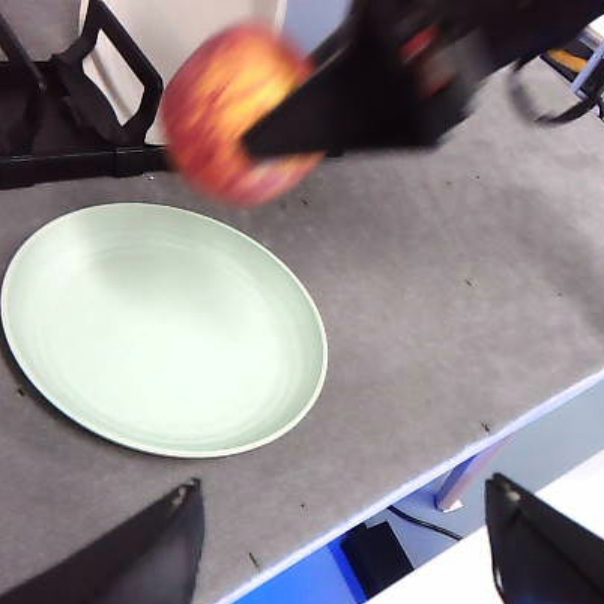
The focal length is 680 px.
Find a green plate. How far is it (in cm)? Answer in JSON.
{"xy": [157, 323], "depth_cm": 44.0}
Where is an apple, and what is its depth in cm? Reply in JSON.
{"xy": [247, 68], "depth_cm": 26.1}
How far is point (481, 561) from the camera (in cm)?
44.3
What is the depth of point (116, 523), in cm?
35.8
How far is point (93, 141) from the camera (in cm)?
50.6
